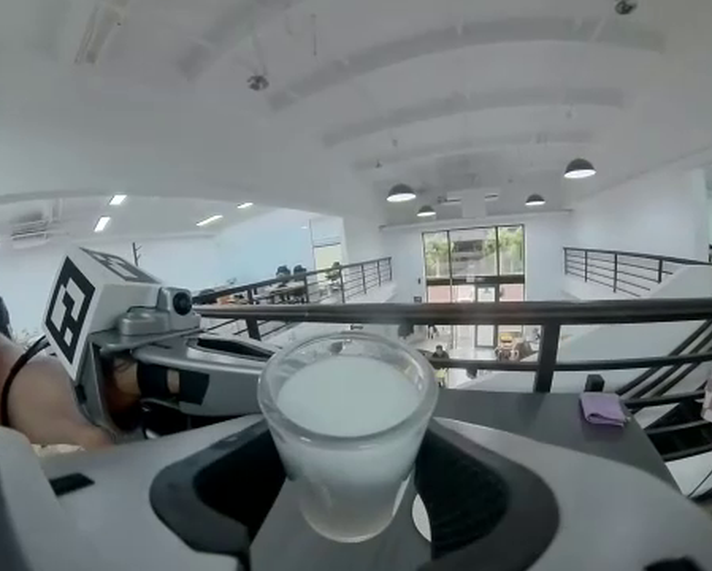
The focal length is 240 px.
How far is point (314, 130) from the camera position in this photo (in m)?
4.246

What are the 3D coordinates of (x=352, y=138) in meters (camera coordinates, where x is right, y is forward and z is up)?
(-0.062, 4.530, 3.004)

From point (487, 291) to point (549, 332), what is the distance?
7.560 m

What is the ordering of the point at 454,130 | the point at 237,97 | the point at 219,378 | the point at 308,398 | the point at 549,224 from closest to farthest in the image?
the point at 308,398 < the point at 219,378 < the point at 237,97 < the point at 454,130 < the point at 549,224

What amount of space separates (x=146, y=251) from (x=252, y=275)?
10.176 feet

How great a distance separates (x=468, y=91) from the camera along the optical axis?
10.321ft

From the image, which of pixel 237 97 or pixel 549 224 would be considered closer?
pixel 237 97

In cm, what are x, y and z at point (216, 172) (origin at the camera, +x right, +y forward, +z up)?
(-183.8, 278.7, 152.7)

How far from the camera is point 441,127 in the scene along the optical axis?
13.943 feet

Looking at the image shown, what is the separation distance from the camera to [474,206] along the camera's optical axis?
21.102ft

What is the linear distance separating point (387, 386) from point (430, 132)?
5625 mm

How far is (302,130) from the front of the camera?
3984 millimetres

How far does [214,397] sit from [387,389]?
105 millimetres

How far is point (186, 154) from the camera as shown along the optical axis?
2358 millimetres

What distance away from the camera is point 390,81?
3091 millimetres

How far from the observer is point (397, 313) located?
0.941 m

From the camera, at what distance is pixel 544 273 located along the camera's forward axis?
628.8cm

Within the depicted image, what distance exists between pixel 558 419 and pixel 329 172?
5.418 metres

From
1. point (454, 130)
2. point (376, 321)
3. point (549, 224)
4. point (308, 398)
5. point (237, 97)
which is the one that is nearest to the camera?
point (308, 398)

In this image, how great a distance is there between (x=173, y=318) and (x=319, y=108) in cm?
461.8

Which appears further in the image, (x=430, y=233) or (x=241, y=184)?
(x=430, y=233)

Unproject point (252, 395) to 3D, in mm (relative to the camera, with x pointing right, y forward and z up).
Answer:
(-59, 122, -62)

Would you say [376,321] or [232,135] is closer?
[376,321]
